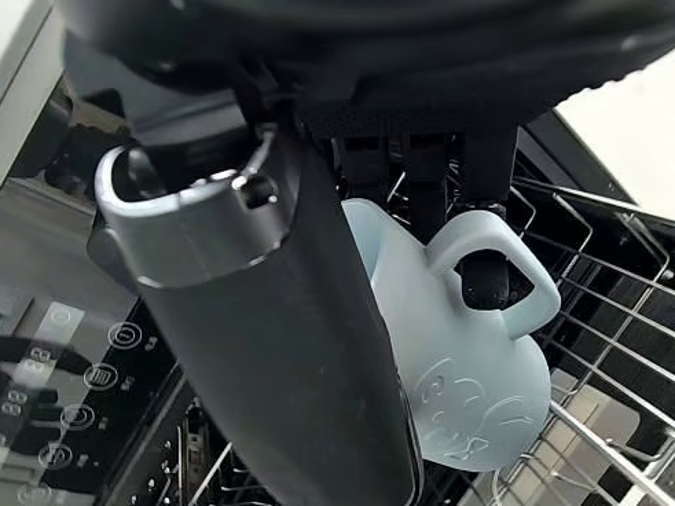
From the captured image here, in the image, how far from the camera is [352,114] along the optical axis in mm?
76

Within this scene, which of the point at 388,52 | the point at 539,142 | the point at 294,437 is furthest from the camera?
the point at 539,142

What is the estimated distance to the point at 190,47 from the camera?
0.165 ft

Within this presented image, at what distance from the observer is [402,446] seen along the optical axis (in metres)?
0.087

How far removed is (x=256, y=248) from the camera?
0.057m

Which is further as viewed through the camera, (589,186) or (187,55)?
(589,186)

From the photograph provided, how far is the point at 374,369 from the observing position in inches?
2.99

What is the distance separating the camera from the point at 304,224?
6.1 centimetres

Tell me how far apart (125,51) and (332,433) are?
67 millimetres

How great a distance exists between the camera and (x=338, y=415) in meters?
0.075

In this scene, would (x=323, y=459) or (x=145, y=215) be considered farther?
(x=323, y=459)

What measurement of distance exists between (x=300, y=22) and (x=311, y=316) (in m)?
0.040

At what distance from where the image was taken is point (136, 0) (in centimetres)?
4.6

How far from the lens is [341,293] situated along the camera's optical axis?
0.068 m

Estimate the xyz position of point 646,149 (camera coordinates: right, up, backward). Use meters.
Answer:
(0.186, 0.062, -0.233)

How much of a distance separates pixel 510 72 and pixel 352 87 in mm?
21

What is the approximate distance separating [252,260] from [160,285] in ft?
0.045

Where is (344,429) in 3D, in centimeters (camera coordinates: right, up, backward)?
(0.1, -3.3, -7.8)

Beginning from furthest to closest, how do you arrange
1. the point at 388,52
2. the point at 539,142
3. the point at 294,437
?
the point at 539,142 → the point at 294,437 → the point at 388,52

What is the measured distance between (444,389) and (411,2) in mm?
116

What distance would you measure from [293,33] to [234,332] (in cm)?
4.1

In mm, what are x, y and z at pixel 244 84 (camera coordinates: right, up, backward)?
(-12, 22, -55)

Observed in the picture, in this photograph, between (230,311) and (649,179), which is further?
(649,179)
